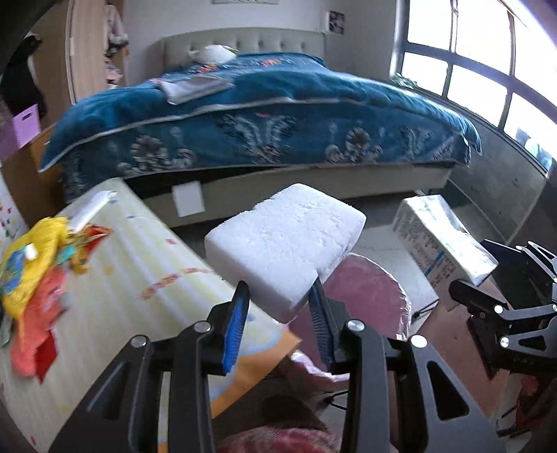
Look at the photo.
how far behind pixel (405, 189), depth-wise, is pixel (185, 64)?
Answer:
Just about 514 mm.
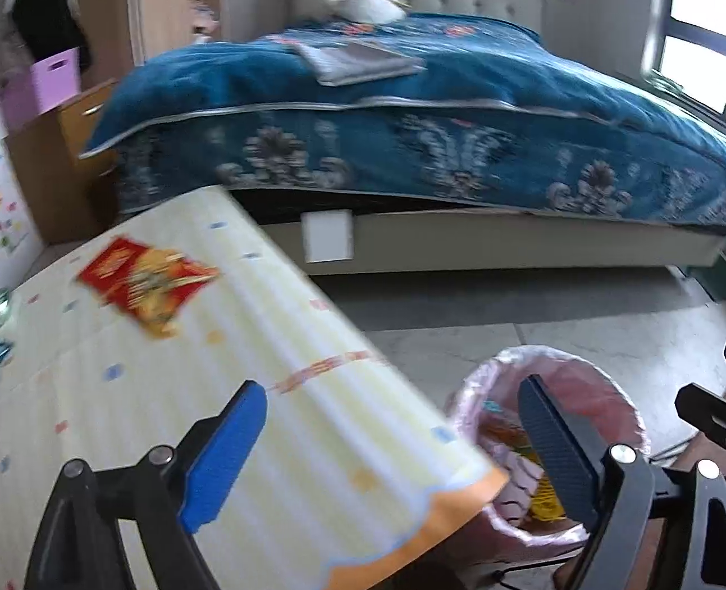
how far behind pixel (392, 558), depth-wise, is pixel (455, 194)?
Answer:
Just about 419 mm.
